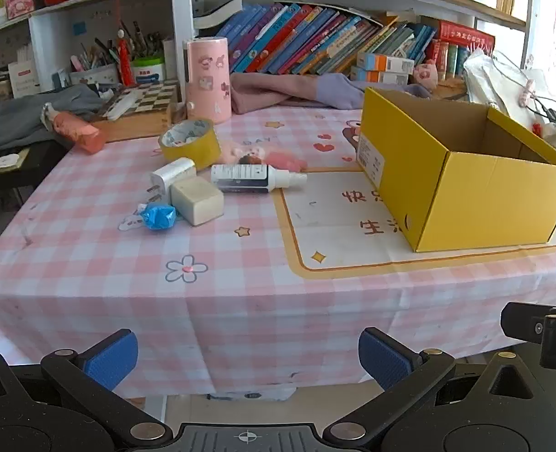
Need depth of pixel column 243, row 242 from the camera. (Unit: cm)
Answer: 34.5
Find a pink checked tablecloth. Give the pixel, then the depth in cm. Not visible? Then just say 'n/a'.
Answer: column 202, row 299, 28.6 cm
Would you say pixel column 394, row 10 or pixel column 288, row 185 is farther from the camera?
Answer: pixel column 394, row 10
